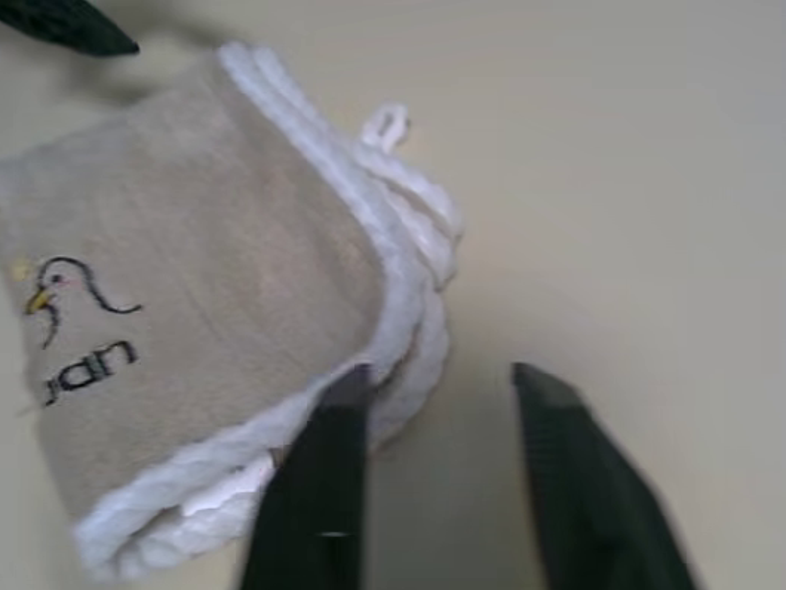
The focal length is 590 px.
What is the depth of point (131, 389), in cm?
16.2
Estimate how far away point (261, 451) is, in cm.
15.8
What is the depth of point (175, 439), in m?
0.15
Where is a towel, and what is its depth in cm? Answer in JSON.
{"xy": [205, 252], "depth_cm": 18.8}
